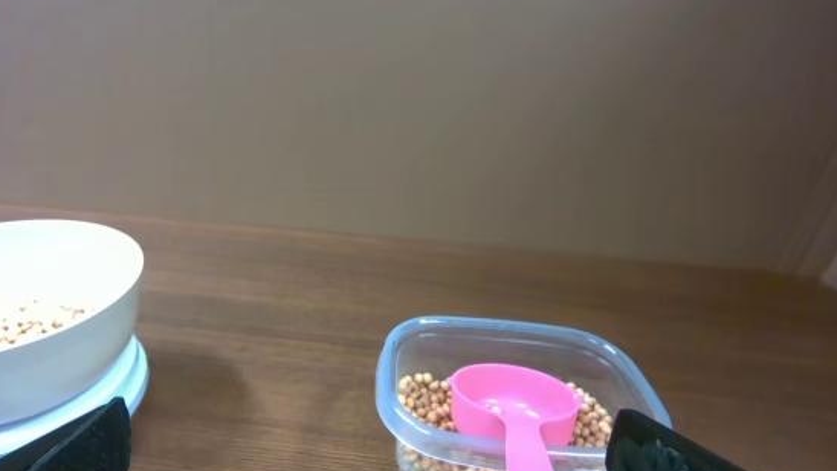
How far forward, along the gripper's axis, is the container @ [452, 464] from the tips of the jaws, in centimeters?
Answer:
11.6 centimeters.
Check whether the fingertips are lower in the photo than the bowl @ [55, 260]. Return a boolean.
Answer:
True.
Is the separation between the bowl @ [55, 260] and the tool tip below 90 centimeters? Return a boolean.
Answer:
True
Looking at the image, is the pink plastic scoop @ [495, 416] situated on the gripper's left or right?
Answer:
Right.
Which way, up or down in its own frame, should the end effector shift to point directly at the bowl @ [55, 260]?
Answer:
Down.
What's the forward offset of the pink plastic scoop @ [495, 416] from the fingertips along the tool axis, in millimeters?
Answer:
130 millimeters.
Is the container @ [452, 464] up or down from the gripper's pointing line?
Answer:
Down.
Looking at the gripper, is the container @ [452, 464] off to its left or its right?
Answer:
Right.
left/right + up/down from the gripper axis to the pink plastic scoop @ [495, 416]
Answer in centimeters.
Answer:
Right 6.5 centimeters and down 11.7 centimeters.
